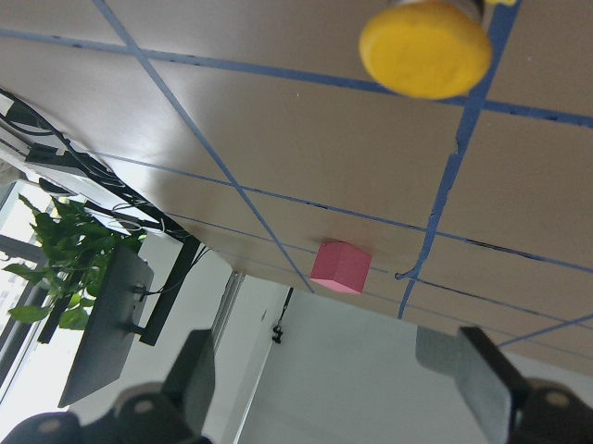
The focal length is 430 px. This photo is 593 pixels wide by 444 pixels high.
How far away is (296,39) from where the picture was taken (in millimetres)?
248

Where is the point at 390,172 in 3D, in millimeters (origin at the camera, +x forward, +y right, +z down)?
(371, 74, -41)

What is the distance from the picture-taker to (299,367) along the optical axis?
2372 mm

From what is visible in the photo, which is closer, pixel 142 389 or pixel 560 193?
pixel 142 389

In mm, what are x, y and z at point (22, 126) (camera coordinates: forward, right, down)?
(565, -368, -124)

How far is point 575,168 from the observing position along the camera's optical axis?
285mm

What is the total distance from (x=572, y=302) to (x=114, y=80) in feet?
1.930

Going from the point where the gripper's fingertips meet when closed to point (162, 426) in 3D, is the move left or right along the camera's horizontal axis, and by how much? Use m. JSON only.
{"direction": "left", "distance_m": 0.038}

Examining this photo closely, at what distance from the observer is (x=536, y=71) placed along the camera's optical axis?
0.217 m

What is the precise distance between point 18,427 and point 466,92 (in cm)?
24.9

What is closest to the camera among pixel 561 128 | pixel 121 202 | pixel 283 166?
pixel 561 128

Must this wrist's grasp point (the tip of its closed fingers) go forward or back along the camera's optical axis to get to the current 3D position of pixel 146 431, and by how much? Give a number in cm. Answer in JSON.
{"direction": "back", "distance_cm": 7.8}

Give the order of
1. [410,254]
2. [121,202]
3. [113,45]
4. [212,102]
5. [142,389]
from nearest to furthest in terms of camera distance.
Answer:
[142,389], [113,45], [212,102], [410,254], [121,202]

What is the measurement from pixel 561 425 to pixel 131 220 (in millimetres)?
1097

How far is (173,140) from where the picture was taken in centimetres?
45.3

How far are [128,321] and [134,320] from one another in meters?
0.058

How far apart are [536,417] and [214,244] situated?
2.945 feet

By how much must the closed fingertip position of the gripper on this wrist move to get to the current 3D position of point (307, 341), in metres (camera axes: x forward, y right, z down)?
(2.243, 0.006, 0.636)

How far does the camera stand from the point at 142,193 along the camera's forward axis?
70.8cm

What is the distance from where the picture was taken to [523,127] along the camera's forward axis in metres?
0.262

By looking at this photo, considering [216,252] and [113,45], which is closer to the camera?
[113,45]

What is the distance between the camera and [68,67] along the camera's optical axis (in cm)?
37.2

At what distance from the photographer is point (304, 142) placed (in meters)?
0.368

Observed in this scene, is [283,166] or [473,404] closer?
[473,404]

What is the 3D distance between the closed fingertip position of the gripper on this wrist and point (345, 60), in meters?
0.162

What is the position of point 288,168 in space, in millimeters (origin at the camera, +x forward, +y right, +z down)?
(432, -15, -52)

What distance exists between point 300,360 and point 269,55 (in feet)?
7.498
